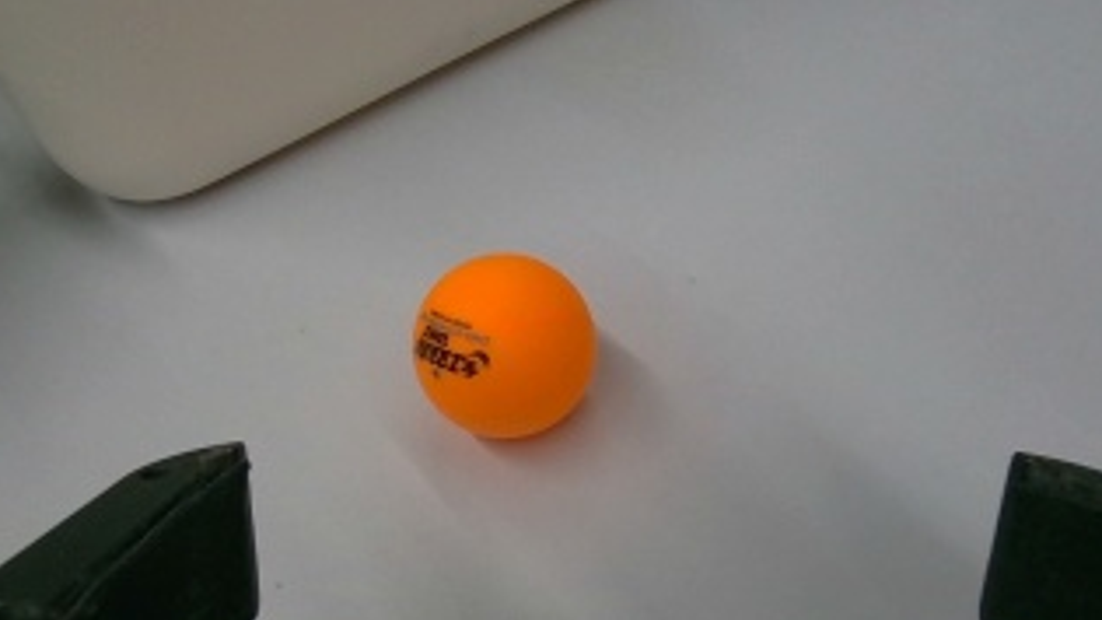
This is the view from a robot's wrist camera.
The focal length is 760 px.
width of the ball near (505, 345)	4cm
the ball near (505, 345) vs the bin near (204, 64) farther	The bin
